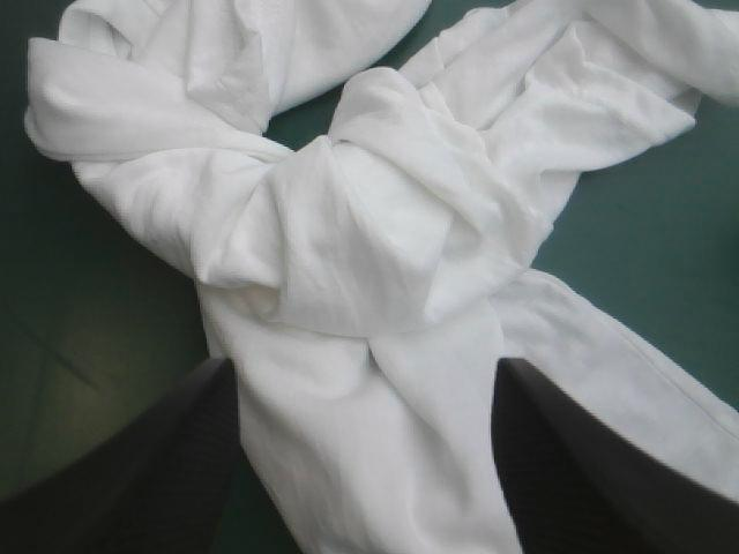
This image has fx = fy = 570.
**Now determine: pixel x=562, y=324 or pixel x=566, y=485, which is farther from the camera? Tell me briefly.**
Probably pixel x=562, y=324.

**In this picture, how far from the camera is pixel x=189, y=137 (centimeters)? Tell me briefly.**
Its depth is about 23.0 cm.

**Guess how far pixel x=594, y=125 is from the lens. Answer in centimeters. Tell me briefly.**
27.0 cm.

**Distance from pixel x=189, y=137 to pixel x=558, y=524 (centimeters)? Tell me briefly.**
They're about 19.4 cm apart.

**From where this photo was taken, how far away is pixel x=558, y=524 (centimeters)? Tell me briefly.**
Its depth is about 8.6 cm.

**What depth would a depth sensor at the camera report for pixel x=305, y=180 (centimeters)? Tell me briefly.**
The depth is 21.6 cm.

